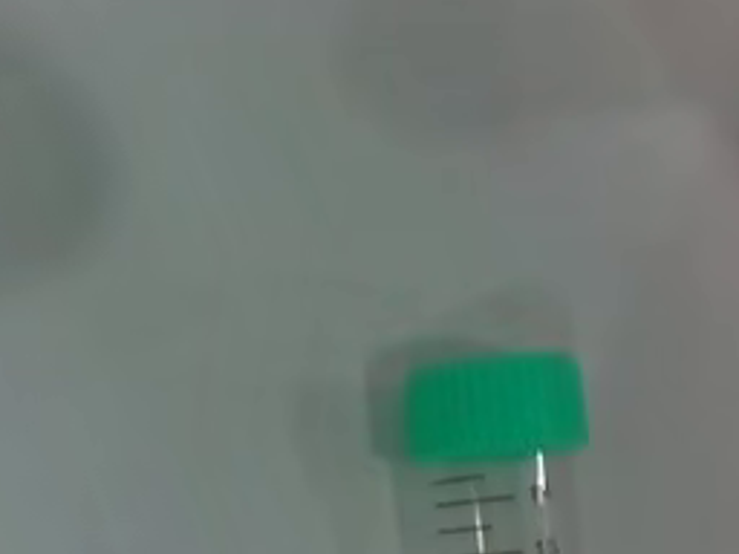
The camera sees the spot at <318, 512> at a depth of 8.1 inches.
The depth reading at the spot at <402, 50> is 8.7 inches.
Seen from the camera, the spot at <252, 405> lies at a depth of 8.1 inches.
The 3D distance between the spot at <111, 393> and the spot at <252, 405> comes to 0.7 inches.
